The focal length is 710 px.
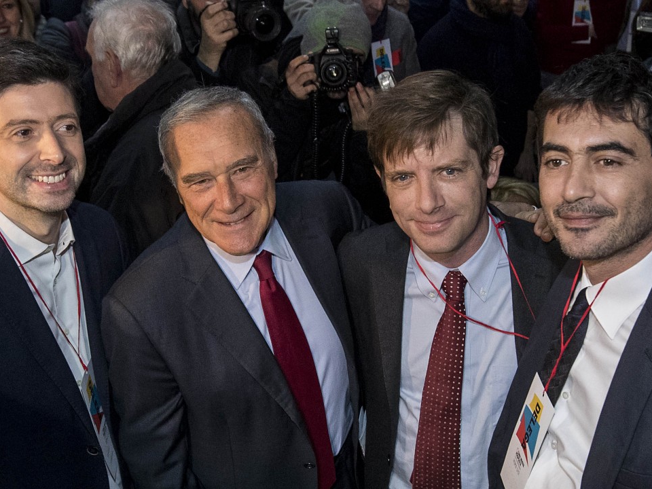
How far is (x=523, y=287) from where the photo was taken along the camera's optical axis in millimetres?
2236

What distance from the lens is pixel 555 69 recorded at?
4.83 metres

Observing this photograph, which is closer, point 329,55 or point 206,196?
point 206,196

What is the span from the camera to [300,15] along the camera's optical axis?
151 inches

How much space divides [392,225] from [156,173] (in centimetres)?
103

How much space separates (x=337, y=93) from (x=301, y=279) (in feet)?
3.78

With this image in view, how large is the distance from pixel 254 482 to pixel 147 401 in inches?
17.2

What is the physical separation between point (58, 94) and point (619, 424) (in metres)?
1.83

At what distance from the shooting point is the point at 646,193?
173cm

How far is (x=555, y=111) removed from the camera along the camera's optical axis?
186 centimetres

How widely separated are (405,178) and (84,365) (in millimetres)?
1165

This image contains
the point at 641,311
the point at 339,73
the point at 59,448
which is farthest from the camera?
the point at 339,73

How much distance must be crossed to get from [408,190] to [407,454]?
2.75 ft

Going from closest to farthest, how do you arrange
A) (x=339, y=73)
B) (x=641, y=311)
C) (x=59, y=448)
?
(x=641, y=311) → (x=59, y=448) → (x=339, y=73)

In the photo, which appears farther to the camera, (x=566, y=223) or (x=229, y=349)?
(x=229, y=349)

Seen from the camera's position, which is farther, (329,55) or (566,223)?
(329,55)

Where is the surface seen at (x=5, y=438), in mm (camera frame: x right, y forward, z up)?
(-888, 1961, -536)

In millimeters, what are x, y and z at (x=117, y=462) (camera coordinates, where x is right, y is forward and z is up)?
(-676, 2299, -707)

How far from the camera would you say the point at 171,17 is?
3347 millimetres

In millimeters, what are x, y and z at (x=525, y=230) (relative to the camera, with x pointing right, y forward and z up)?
(657, 2353, 46)

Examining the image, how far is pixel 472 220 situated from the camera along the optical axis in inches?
86.5

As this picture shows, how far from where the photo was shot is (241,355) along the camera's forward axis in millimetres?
2142

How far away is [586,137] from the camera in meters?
1.76
